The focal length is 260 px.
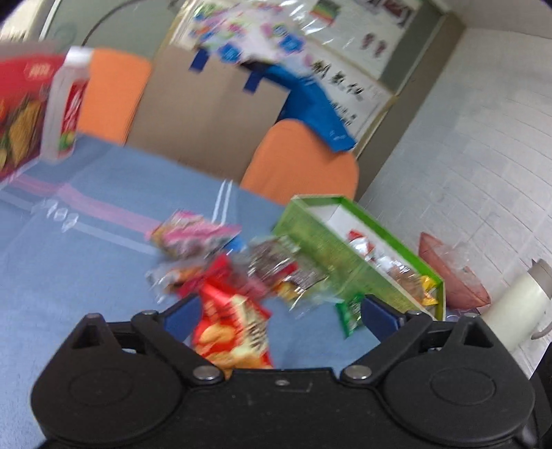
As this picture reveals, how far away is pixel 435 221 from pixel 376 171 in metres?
0.451

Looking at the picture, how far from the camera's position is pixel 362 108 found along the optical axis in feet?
3.156

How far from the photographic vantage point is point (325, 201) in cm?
46.5

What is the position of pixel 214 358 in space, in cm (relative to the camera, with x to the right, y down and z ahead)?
(-4.3, 7.5, 14.3)

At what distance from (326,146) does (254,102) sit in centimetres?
25.8

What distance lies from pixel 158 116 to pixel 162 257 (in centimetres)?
59.2

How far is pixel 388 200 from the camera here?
1.031 metres

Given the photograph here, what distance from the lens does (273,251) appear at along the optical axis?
300 millimetres

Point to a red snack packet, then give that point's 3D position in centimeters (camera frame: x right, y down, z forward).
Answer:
(233, 337), at (-3.5, 7.0, 16.7)

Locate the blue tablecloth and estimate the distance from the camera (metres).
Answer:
(86, 269), 0.174 metres

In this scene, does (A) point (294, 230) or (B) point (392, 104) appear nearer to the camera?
(A) point (294, 230)

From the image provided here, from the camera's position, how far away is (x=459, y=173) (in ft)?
2.370

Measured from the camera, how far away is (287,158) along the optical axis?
27.73 inches

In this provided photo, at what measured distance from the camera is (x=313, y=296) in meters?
0.295

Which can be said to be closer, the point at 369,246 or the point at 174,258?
the point at 174,258

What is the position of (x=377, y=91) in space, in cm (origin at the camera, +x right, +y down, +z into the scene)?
(39.9, -61.8, 91.4)

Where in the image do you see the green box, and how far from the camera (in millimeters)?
[348,273], 326 millimeters

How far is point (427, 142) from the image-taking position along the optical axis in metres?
0.893

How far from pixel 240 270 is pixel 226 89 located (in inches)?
25.88

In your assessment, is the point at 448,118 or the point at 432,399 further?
the point at 448,118
